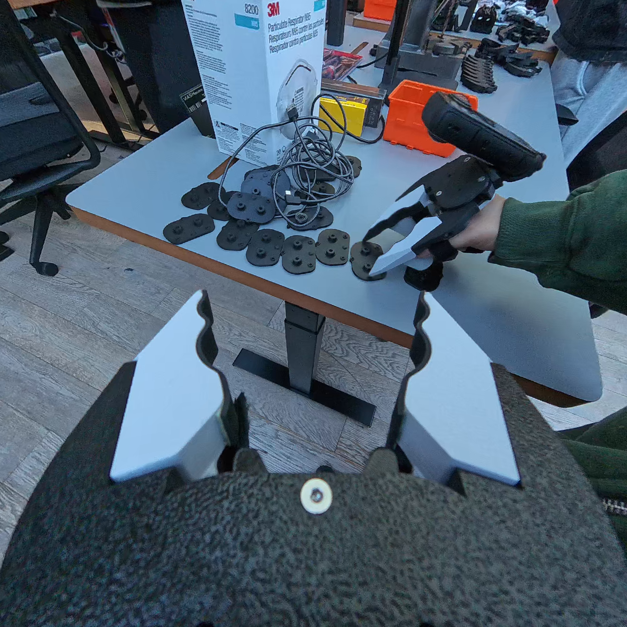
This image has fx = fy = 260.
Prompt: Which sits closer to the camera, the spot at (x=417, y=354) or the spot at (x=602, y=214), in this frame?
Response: The spot at (x=417, y=354)

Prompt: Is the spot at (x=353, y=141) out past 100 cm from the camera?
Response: No

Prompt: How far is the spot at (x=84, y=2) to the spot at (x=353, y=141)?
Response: About 162 cm

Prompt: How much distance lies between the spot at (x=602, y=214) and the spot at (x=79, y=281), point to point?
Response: About 167 cm

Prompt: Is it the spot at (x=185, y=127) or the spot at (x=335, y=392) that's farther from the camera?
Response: The spot at (x=335, y=392)

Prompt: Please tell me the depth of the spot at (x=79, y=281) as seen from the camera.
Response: About 122 cm

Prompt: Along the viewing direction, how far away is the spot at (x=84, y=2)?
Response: About 116 cm

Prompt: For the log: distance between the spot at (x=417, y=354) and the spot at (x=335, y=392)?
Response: About 93 cm

